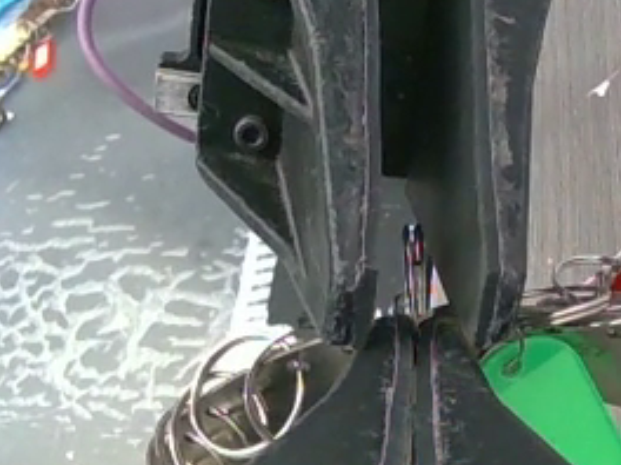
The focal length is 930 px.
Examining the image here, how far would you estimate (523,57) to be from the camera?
0.142 meters

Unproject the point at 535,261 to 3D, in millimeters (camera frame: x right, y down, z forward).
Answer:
(119, 16, 477)

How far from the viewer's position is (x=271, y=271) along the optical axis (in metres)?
0.573

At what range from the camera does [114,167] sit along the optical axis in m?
0.720

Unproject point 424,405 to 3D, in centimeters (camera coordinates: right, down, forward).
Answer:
(1.3, 2.0, 10.5)

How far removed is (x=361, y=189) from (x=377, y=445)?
0.148 feet

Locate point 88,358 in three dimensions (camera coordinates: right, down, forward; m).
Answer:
(-0.141, 0.081, 0.621)

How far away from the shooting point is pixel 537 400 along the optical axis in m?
0.170

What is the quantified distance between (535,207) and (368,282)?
388 millimetres

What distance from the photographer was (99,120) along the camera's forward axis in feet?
2.510

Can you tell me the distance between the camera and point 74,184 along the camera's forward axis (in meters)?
0.737

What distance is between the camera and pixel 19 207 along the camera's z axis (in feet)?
2.482

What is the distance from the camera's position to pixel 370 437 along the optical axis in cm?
9.4

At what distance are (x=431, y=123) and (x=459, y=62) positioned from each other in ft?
0.062

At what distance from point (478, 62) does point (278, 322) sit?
414mm

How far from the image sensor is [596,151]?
492 millimetres
